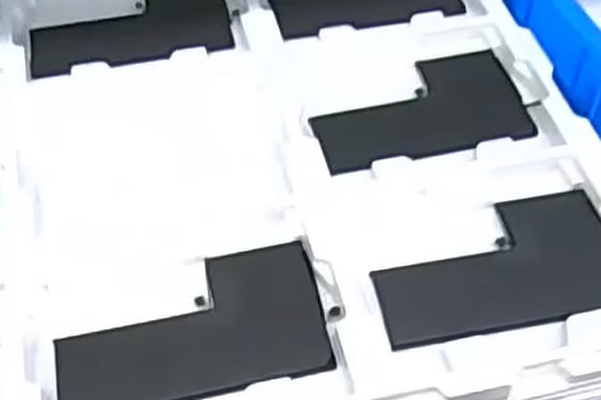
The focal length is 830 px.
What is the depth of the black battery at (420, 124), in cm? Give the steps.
Edges: (313, 133), (519, 92)
Real size ≈ 10.4 cm
Apparent size = √((519 − 313)² + (133 − 92)²) = 210 px
Depth = focal length × real size / apparent size = 830 × 10.4 / 210 = 41.1 cm
